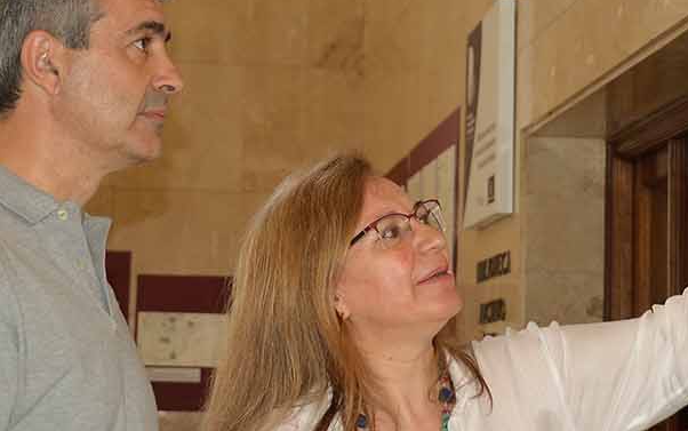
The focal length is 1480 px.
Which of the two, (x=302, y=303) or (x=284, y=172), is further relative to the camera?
(x=284, y=172)

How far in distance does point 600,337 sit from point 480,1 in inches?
114

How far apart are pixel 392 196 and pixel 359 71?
4.74 meters

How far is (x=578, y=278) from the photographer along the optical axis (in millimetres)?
4440

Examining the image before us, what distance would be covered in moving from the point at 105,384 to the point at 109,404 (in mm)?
24

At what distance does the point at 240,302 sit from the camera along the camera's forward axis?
257 centimetres

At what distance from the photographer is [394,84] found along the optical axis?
21.9ft

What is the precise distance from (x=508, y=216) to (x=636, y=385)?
233cm

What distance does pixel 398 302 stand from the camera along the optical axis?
242 cm

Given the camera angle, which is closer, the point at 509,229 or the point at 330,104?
the point at 509,229

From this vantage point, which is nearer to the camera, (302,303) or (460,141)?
(302,303)

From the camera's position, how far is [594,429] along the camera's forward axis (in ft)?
7.70

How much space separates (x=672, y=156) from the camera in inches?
163

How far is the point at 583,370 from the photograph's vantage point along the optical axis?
2.34m

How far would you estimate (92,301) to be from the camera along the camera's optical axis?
186 centimetres

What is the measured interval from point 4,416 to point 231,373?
0.91m

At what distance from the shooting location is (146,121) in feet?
6.96

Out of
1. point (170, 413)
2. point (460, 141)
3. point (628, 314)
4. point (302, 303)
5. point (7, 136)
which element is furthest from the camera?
point (170, 413)

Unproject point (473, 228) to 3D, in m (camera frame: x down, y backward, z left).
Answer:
(0.04, -5.07, -0.45)

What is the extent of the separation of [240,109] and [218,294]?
3.00ft

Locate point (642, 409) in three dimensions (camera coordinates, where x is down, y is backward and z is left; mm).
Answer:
(305, -2318, -468)

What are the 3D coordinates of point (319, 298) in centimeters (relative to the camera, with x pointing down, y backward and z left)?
(14, -248, 4)

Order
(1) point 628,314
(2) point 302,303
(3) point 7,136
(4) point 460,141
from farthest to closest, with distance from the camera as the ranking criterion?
(4) point 460,141
(1) point 628,314
(2) point 302,303
(3) point 7,136
